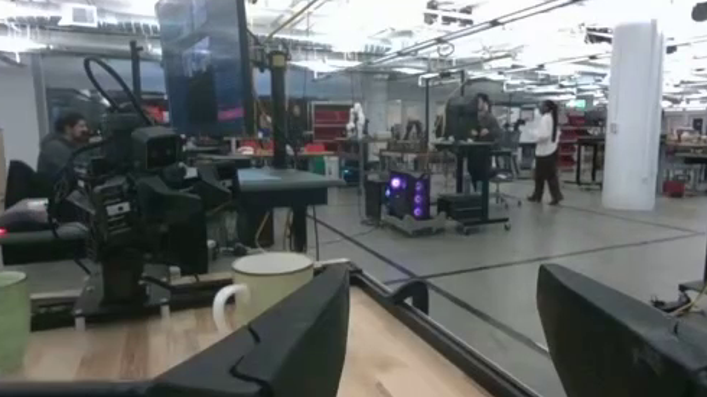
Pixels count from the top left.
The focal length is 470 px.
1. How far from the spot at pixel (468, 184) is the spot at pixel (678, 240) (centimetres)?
They're about 220.5 cm apart.
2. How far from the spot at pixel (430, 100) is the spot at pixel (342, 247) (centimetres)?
They're about 250.9 cm apart.
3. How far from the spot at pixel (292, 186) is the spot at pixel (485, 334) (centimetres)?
They're about 180.1 cm apart.
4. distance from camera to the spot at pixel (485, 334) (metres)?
Approximately 2.560 m.
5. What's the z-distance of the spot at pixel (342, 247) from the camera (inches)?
174.5 in from the camera.
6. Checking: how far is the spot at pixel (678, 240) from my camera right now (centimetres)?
Close to 431.6 cm.
